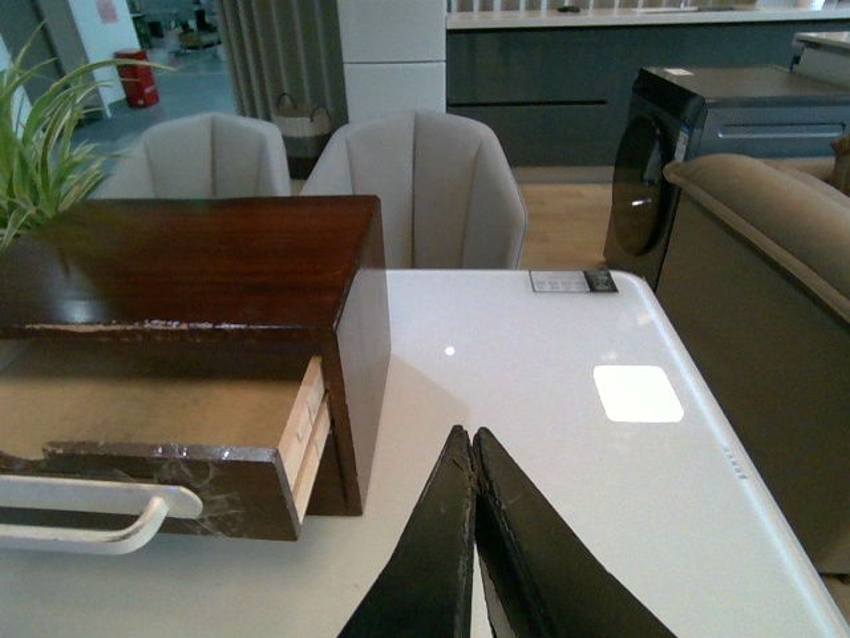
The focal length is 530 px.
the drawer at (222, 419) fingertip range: 363 mm
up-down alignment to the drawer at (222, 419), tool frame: down: 204 mm
